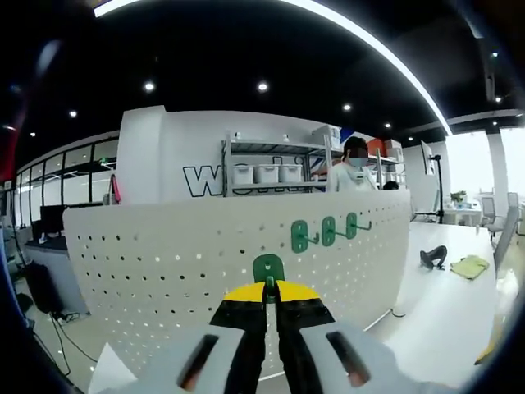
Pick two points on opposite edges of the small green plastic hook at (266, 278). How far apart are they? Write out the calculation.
True size ≈ 2.3 cm
Edge pixels: (254, 280), (284, 277)
Size in the image = √((284 - 254)² + (280 - 277)²) = 30 px
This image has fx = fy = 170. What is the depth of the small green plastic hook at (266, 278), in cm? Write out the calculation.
Distance = focal length · true size / size in the image = 170 · 2.3 / 30 = 13.0 cm
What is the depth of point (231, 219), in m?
0.19
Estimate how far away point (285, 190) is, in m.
2.89
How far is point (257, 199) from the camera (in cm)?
20.5
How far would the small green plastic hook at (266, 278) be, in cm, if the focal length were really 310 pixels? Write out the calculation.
Distance = focal length · true size / size in the image = 310 · 2.3 / 30 = 23.8 cm
